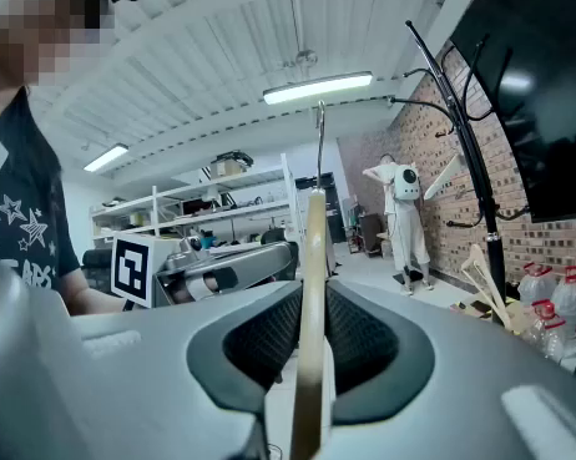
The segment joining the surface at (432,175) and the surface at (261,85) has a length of 2.25 m.
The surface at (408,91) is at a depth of 1.55 m.
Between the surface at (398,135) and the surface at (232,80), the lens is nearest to the surface at (232,80).
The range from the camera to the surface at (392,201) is 1.86 m.
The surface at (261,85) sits 1.79 m from the camera.
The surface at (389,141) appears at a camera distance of 2.47 m.
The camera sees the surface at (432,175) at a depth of 1.68 m.
